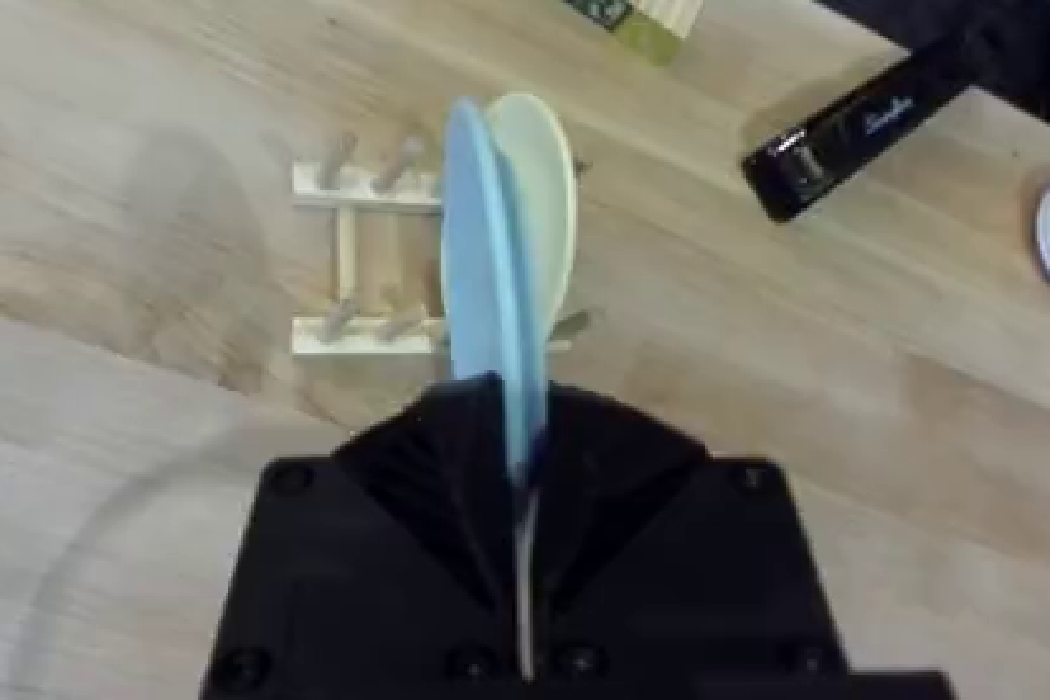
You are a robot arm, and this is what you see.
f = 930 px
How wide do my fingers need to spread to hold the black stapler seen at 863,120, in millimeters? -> approximately 33 millimeters
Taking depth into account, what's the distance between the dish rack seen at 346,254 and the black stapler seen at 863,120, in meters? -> approximately 0.256 meters
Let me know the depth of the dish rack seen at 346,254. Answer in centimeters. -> approximately 40.9 centimeters
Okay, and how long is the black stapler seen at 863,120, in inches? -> approximately 5.5 inches
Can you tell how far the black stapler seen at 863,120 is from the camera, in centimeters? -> approximately 45.0 centimeters
